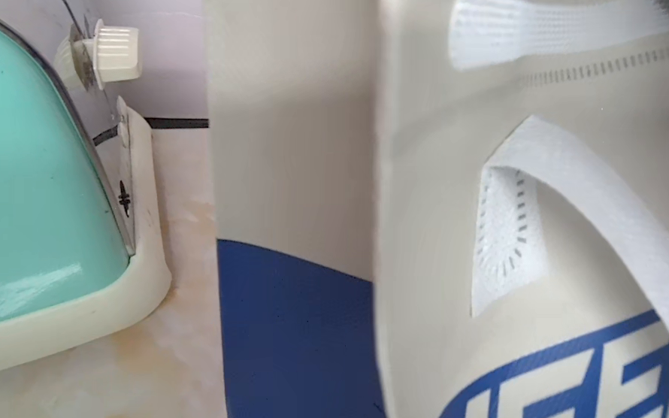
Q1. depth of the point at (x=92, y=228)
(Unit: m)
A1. 0.266m.

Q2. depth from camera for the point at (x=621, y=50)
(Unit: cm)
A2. 9.3cm.

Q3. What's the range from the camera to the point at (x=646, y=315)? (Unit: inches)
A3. 4.0in.

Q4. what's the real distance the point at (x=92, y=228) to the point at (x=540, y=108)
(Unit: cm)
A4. 23.5cm.

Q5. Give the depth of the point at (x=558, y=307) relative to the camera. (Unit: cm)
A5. 9.6cm.

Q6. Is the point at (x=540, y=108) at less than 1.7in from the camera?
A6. Nope.

